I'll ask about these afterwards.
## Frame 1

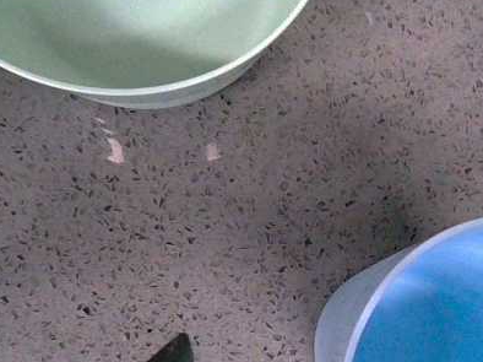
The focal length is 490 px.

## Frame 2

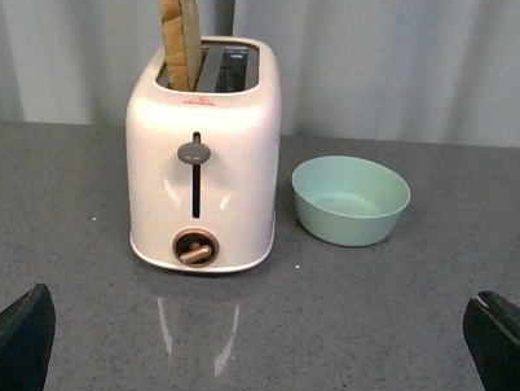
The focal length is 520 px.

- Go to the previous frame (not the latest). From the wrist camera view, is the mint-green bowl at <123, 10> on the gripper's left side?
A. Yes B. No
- A.
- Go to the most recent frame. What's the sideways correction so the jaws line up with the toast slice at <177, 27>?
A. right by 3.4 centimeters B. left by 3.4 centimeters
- B.
